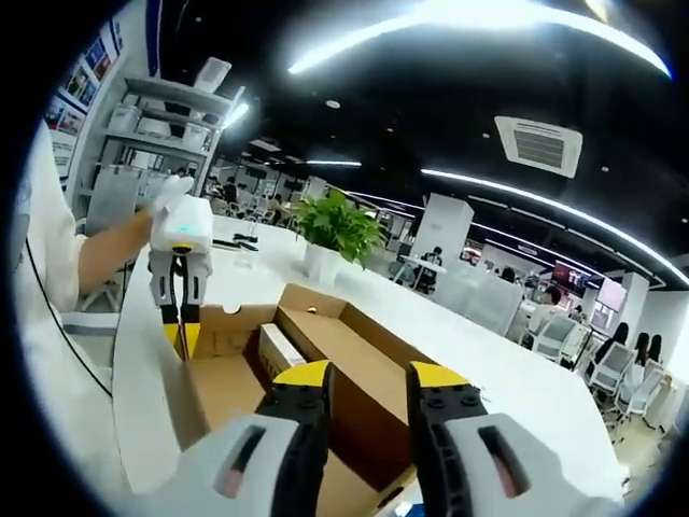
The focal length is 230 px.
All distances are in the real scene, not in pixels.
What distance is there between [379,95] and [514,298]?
266.1 centimetres

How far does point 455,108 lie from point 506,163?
3.797 feet

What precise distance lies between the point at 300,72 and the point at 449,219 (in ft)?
13.877

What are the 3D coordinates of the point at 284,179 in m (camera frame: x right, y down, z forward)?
(-1.837, -1.968, 4.904)

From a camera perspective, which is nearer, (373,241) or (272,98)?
(373,241)

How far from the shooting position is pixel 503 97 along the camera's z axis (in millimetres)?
1400

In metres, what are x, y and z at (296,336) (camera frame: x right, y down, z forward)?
(-0.089, 0.101, 0.288)

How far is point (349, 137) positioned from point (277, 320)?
4173 millimetres

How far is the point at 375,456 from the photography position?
7.21 inches

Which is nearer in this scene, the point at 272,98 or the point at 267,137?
the point at 272,98

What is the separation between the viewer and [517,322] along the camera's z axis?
2.331 metres

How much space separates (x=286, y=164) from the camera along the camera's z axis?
481.1cm

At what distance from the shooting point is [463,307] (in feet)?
3.574

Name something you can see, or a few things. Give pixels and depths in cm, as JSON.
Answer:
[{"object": "ceiling air vent", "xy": [537, 145], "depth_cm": 163.8}, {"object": "potted plant", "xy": [339, 232], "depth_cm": 77.0}]

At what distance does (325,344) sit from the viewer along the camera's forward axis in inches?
11.12

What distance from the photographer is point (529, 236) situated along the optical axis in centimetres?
396.7

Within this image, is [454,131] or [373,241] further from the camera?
[454,131]

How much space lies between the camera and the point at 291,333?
0.297m
